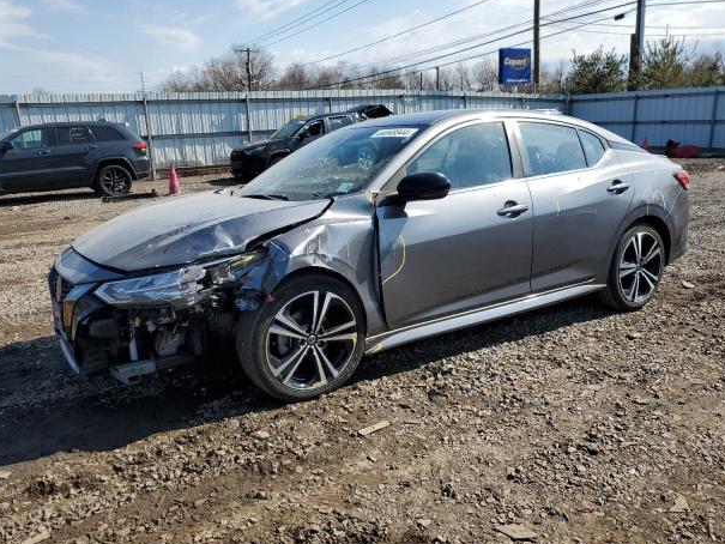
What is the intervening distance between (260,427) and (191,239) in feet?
3.64

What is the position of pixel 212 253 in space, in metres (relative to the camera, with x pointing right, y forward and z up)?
(-0.82, 3.29, 0.10)

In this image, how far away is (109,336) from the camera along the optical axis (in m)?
3.13

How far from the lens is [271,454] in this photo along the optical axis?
3.08m

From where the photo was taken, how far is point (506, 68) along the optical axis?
32781 mm

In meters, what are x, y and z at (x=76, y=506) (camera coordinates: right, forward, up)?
(-1.29, 2.71, -1.05)

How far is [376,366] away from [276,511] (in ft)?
5.37

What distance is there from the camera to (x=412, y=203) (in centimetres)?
383

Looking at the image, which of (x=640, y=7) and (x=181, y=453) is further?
(x=640, y=7)

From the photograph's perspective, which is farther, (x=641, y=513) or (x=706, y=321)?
(x=706, y=321)

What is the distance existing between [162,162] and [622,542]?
65.1 ft

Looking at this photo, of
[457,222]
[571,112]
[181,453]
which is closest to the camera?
[181,453]

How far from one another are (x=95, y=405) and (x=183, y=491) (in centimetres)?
122

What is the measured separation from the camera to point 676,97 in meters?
24.0

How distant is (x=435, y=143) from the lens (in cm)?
402

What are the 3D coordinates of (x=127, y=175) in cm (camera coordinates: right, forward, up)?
(-576, 1480, 237)

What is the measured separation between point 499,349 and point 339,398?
4.36 ft

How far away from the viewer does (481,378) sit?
3.89 meters

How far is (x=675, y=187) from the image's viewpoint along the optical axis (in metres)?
5.21

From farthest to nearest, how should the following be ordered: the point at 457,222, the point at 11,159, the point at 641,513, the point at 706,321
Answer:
1. the point at 11,159
2. the point at 706,321
3. the point at 457,222
4. the point at 641,513

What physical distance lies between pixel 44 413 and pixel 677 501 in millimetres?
3409

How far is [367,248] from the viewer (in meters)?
3.65
